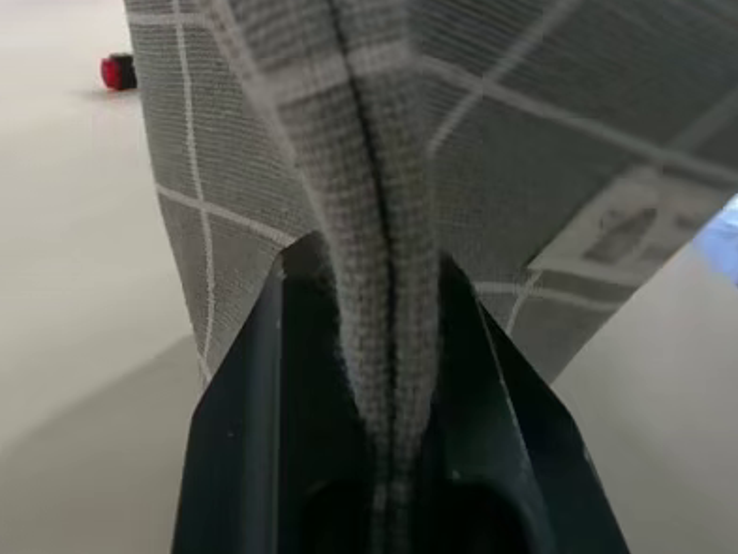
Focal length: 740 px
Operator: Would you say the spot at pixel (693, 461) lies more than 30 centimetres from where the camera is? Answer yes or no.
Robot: No.
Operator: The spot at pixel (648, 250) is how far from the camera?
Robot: The spot at pixel (648, 250) sits about 12.6 centimetres away.
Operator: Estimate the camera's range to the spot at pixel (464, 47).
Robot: Estimated at 8.6 centimetres.
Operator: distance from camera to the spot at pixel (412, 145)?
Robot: It's roughly 6.2 centimetres from the lens.
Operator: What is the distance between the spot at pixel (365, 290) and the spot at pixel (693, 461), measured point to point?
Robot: I get 12.6 centimetres.
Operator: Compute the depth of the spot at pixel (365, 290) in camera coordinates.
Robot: 6.3 centimetres or so.
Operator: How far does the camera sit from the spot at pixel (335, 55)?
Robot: Around 5.9 centimetres.
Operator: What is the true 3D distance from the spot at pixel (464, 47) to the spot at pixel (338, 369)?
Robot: Roughly 4.3 centimetres in a straight line.
